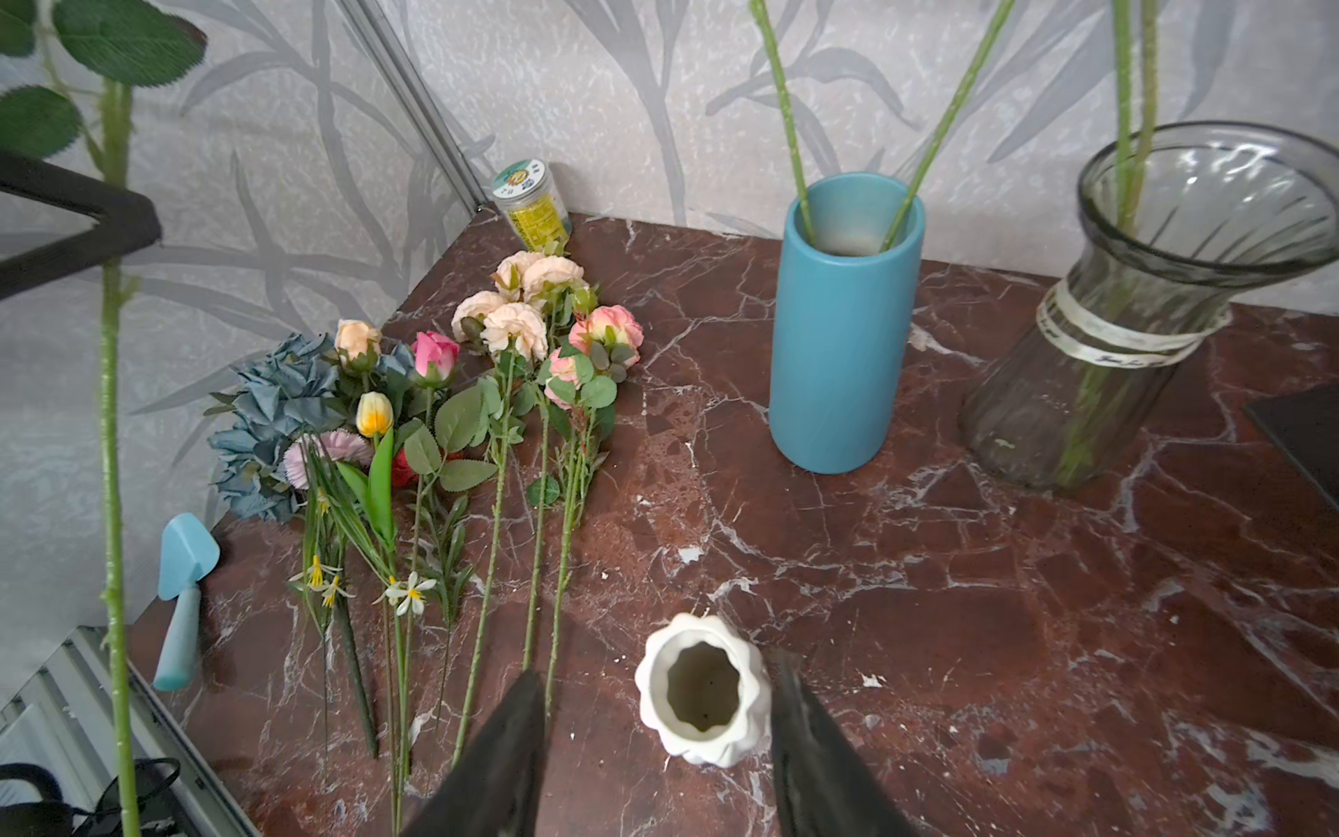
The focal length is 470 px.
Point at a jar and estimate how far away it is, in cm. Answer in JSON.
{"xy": [527, 199], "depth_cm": 60.7}
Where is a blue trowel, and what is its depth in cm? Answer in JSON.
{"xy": [188, 559], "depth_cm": 53.3}
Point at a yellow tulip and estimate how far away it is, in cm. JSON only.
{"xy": [374, 405], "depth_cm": 48.4}
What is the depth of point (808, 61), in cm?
43.9
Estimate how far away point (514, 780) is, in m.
0.073
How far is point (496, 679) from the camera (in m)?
0.398
